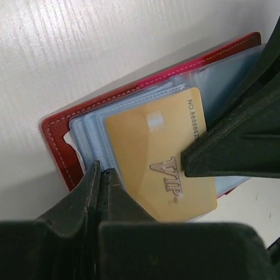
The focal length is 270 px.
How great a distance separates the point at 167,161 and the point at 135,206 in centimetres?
7.2

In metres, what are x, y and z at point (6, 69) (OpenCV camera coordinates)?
(-0.063, -0.033, 0.124)

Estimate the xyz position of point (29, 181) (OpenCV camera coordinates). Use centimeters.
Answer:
(-5.8, 2.2, 13.9)

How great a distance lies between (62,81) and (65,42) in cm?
1.9

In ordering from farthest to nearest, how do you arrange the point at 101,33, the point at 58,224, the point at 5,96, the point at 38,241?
the point at 101,33, the point at 5,96, the point at 58,224, the point at 38,241

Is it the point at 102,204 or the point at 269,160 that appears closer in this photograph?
the point at 102,204

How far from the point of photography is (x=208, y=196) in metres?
0.17

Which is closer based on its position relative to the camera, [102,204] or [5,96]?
[102,204]

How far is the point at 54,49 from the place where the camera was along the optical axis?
0.13 metres

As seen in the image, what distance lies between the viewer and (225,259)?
3.1cm

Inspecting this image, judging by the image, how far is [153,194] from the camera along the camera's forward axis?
16.1 centimetres

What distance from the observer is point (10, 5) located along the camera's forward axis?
0.12 m

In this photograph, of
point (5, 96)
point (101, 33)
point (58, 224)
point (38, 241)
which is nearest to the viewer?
point (38, 241)

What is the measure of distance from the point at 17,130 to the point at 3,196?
0.114ft

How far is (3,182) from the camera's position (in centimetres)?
13.2

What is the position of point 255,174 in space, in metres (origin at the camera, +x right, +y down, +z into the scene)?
(0.063, 0.019, 0.154)

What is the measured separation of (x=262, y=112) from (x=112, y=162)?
0.08 metres

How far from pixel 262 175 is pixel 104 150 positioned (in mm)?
88

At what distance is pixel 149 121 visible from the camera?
150 mm

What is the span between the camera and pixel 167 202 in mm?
165

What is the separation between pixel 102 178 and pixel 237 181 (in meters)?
0.10

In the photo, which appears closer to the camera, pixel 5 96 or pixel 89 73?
pixel 5 96

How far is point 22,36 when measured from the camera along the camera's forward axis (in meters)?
0.12
